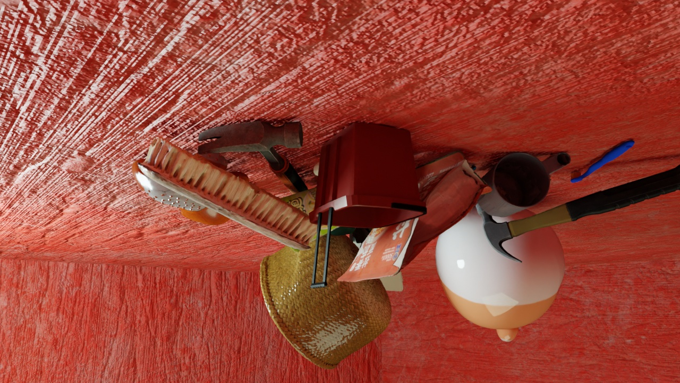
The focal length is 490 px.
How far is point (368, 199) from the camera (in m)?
0.577
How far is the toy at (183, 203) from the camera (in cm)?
77.2
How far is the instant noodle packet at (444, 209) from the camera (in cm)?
72.7
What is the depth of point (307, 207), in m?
0.759
